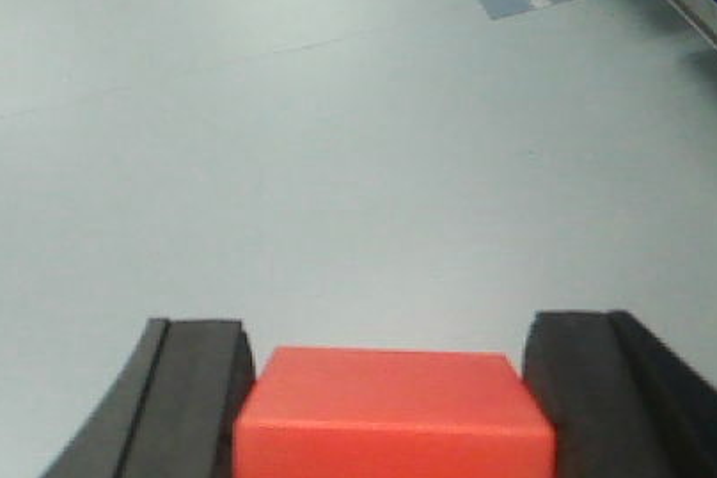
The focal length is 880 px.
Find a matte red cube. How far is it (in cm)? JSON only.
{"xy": [393, 470], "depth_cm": 10.1}
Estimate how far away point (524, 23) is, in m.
1.689
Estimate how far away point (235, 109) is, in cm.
164.7
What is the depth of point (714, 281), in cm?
123.3
